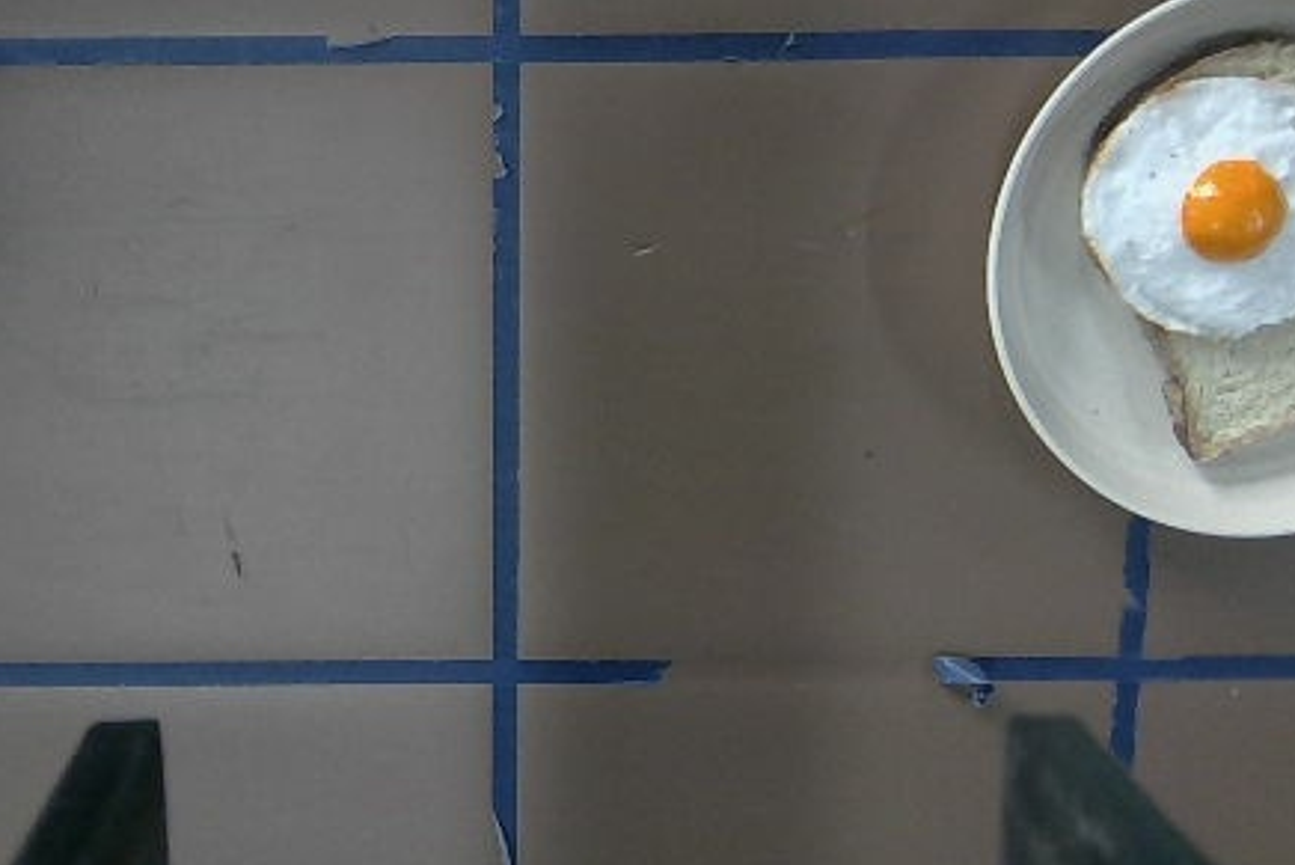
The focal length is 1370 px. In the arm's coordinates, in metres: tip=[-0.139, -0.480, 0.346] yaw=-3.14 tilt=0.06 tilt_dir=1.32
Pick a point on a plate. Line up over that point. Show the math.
Plate: pixel (1082, 367)
Where the gripper would land: (513, 263)
Offset right in the picture ≈ 0.208 m
Offset up in the picture ≈ -0.039 m
Picture right, in the arm's axes = (cos(yaw), sin(yaw)) = (cos(-3.14), sin(-3.14)) = (-1.000, -0.002)
Picture up, in the arm's axes = (-sin(yaw), cos(yaw)) = (0.002, -1.000)
Move = offset right · picture right + offset up · picture up = 0.208 · (-1.000, -0.002) + (-0.039) · (0.002, -1.000) = (-0.208, 0.039) m
Target = tip + move = (-0.139, -0.480) + (-0.208, 0.039) = (-0.347, -0.441) m
Length of the move = √((-0.208)² + 0.039²) = 0.212 m
Lined up already (within 0.02 m)? 0.212 ≥ 0.02, so no
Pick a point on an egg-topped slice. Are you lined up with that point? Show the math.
Egg-topped slice: pixel (1213, 212)
Where the gripper would land: (513, 263)
Offset right in the picture ≈ 0.237 m
Offset up in the picture ≈ 0.021 m
Picture right, in the arm's axes = (cos(yaw), sin(yaw)) = (cos(-3.14), sin(-3.14)) = (-1.000, -0.002)
Picture up, in the arm's axes = (-sin(yaw), cos(yaw)) = (0.002, -1.000)
Move = offset right · picture right + offset up · picture up = 0.237 · (-1.000, -0.002) + 0.021 · (0.002, -1.000) = (-0.237, -0.021) m
Target = tip + move = (-0.139, -0.480) + (-0.237, -0.021) = (-0.376, -0.501) m
Length of the move = √((-0.237)² + (-0.021)²) = 0.238 m
Lined up (within 0.02 m)? 0.238 ≥ 0.02, so no
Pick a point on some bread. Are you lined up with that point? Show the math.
Bread: pixel (1251, 387)
Where the gripper would land: (513, 263)
Offset right in the picture ≈ 0.265 m
Offset up in the picture ≈ -0.044 m
Picture right, in the arm's axes = (cos(yaw), sin(yaw)) = (cos(-3.14), sin(-3.14)) = (-1.000, -0.002)
Picture up, in the arm's axes = (-sin(yaw), cos(yaw)) = (0.002, -1.000)
Move = offset right · picture right + offset up · picture up = 0.265 · (-1.000, -0.002) + (-0.044) · (0.002, -1.000) = (-0.265, 0.043) m
Target = tip + move = (-0.139, -0.480) + (-0.265, 0.043) = (-0.404, -0.437) m
Length of the move = √((-0.265)² + 0.043²) = 0.268 m
Lined up (within 0.02 m)? 0.268 ≥ 0.02, so no
